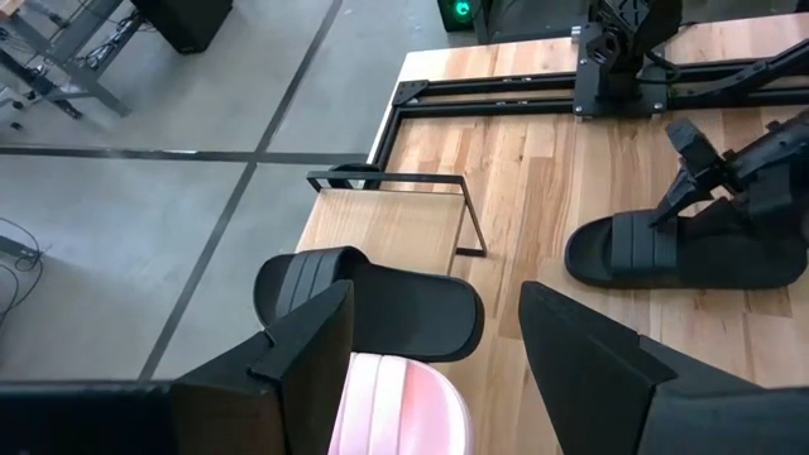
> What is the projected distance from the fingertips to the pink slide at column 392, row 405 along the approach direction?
162 mm
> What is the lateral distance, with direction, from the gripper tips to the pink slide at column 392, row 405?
Left 22 mm
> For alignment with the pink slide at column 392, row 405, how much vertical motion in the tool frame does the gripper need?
Down 186 mm
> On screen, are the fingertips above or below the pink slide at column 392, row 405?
Above
